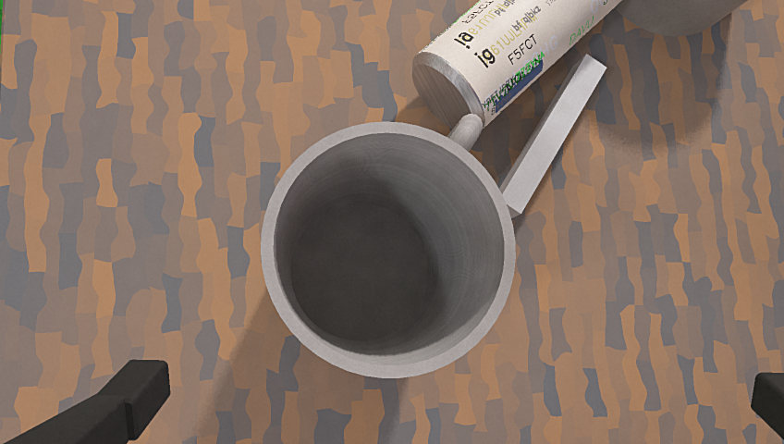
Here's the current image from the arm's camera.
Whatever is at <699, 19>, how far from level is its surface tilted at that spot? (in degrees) ~90°
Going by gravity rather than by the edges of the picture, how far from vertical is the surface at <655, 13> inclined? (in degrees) ~0°
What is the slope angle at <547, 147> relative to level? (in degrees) ~0°
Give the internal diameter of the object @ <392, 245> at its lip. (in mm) ~86 millimeters
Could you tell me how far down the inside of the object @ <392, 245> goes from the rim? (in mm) ~108 millimeters
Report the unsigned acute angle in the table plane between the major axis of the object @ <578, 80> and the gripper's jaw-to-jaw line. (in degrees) ~59°
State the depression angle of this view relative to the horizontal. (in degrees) ~77°
